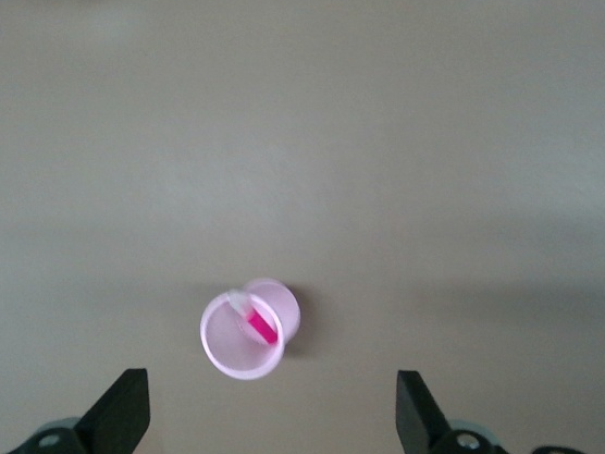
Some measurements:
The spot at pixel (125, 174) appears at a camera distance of 56.0 cm.
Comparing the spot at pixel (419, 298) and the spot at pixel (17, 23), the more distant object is the spot at pixel (17, 23).
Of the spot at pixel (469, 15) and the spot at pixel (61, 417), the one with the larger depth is the spot at pixel (61, 417).
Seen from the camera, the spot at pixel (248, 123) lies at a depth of 52.4 cm.
